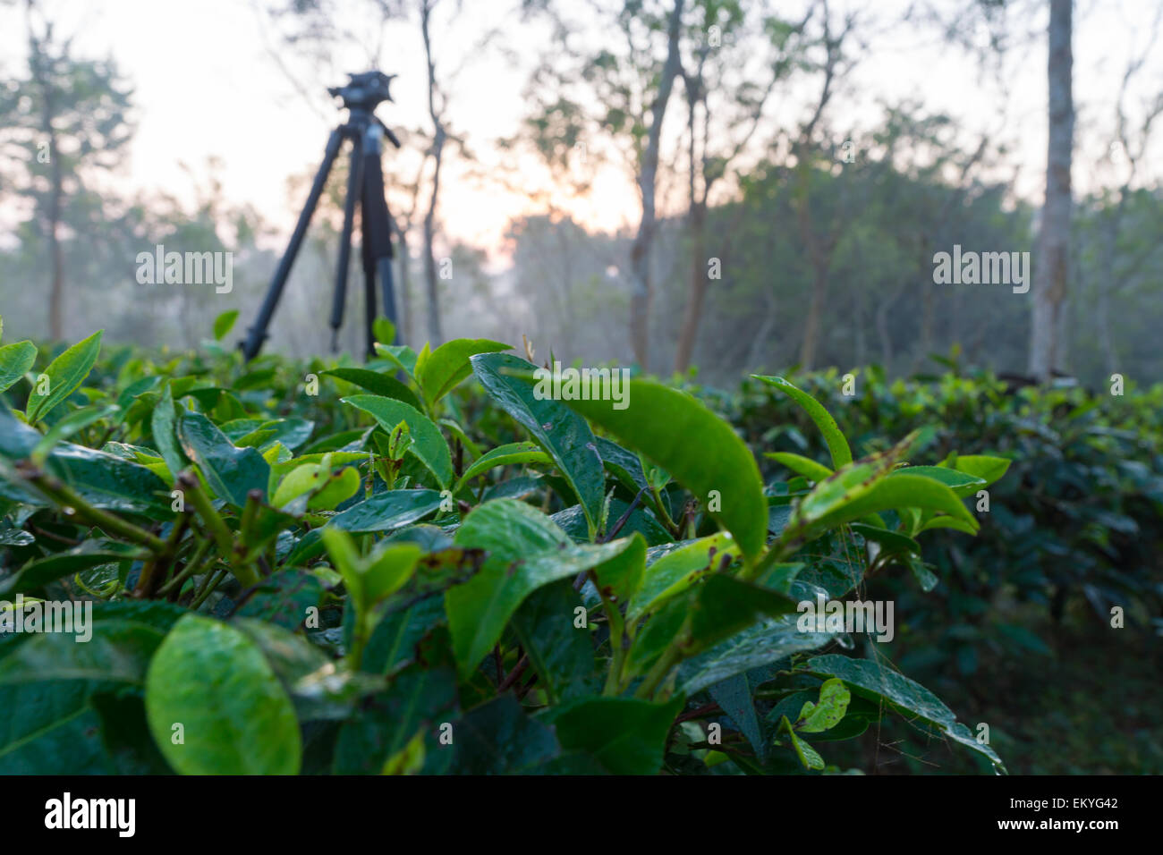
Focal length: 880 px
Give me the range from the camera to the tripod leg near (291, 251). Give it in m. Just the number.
3.13
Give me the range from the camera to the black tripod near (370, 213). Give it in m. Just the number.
3.10
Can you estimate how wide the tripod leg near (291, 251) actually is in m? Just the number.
0.03
